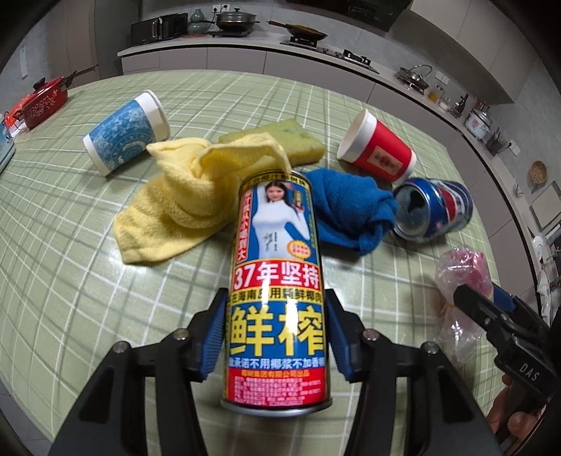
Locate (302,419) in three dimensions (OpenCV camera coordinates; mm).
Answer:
(20, 117, 102)

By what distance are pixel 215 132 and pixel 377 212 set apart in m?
0.204

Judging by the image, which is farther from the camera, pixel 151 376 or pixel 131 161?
pixel 131 161

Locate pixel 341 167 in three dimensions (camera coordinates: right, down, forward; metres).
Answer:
(0.080, -0.083, 0.231)

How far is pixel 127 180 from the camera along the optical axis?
17.5cm

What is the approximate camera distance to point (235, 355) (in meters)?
0.083

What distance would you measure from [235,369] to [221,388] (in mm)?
48

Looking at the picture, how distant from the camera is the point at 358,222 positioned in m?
0.151

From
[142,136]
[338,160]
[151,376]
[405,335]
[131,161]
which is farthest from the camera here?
[338,160]

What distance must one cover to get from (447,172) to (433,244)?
24.1cm

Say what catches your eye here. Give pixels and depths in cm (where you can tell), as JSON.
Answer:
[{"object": "tall coconut drink can", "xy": [277, 281], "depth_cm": 9.4}, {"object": "yellow cloth", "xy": [182, 200], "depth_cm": 13.5}, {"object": "yellow sponge", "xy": [291, 140], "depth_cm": 20.6}, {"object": "blue cloth", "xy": [347, 210], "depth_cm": 15.4}, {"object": "red pot", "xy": [42, 102]}, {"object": "blue paper cup", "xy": [126, 133], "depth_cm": 14.9}]

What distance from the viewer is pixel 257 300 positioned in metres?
0.091

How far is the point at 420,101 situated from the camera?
3.463ft

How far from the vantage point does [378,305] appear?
0.498ft

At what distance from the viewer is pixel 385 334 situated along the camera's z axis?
0.458 feet

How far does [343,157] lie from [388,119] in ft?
0.923

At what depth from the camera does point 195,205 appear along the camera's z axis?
5.34 inches

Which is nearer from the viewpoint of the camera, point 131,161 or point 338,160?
point 131,161
